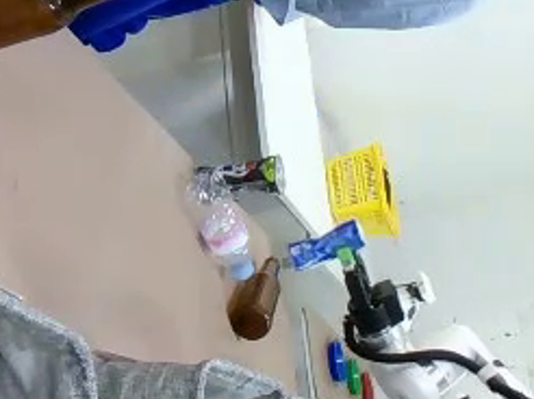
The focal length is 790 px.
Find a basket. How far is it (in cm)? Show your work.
Pixel: (357, 176)
Opposite edges: (350, 154), (371, 236)
Apparent size = √((371 − 350)² + (236 − 154)²) = 85 px
Physical size ≈ 27.0 cm
Distance = focal length × physical size / apparent size = 790 × 27.0 / 85 = 250.9 cm
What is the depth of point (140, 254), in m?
0.777
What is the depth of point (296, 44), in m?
1.886
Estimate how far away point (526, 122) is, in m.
3.251
